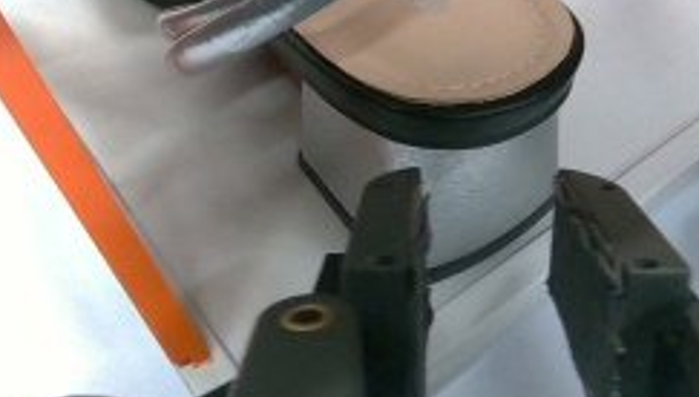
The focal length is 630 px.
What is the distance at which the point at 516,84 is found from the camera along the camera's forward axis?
0.11 meters

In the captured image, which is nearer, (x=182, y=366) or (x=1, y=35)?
(x=1, y=35)

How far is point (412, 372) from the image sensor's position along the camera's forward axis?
0.08 metres

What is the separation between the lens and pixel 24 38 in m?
0.20

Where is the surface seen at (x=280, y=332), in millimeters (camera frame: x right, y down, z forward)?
(-8, 16, 74)

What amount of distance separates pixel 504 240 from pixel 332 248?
0.04 m

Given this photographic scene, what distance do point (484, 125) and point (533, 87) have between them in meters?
0.01

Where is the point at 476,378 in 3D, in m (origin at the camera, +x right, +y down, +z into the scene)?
(0.028, 0.040, 0.136)

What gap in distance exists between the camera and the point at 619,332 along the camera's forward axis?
0.07 meters

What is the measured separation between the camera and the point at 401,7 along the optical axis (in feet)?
0.41

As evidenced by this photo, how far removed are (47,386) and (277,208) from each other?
62 millimetres

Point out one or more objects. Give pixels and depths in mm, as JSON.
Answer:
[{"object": "silver block-heel sandal", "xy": [473, 185], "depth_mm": 119}]

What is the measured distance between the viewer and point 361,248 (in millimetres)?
83

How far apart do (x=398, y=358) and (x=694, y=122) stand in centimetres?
13.5

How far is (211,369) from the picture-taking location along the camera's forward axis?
131 millimetres

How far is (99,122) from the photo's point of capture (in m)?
0.18

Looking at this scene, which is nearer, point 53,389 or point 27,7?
point 53,389

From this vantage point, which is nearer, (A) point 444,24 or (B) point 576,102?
(A) point 444,24
